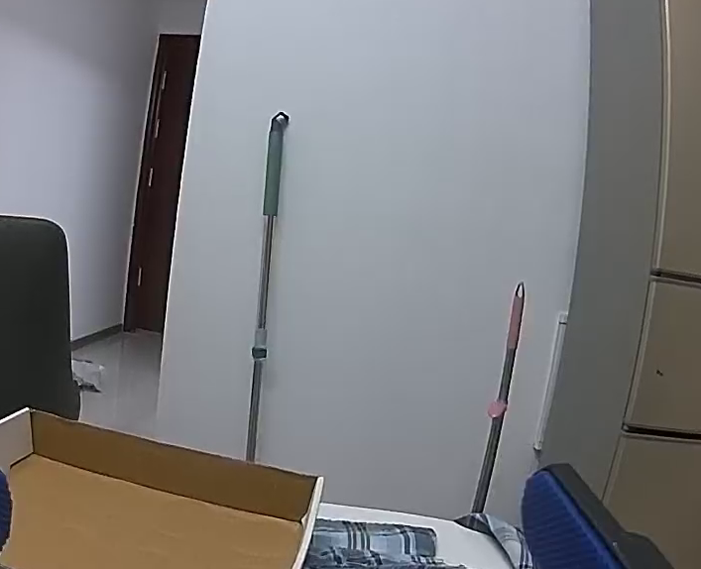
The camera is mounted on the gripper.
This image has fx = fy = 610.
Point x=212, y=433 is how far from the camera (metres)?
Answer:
~1.454 m
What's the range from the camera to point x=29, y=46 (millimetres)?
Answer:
~2487 mm
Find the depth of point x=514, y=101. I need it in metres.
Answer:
~1.354 m
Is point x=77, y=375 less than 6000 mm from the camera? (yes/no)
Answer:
yes
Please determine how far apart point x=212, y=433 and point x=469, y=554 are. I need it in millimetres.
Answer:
~1127 mm
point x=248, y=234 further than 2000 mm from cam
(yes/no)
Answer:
no
